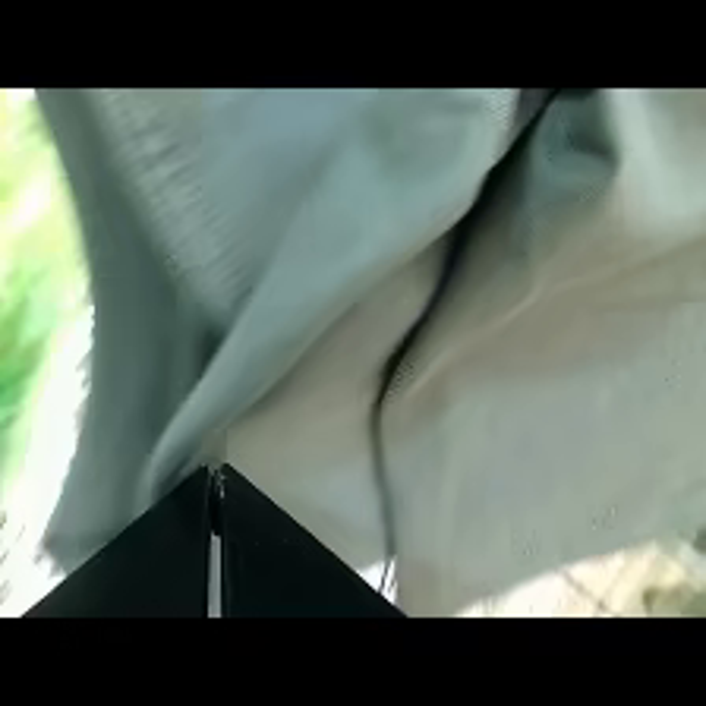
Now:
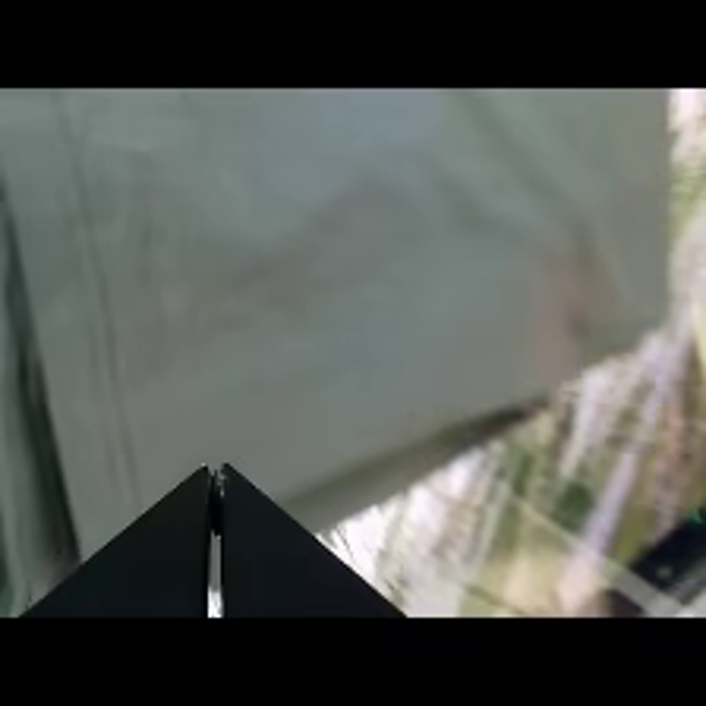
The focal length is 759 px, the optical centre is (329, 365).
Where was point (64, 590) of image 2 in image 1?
on the gripper
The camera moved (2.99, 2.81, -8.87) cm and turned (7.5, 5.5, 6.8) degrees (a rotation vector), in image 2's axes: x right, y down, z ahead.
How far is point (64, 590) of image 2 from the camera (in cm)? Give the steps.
In image 1: it moves with the camera, so can't triangulate
Depth ≈ 10.4 cm
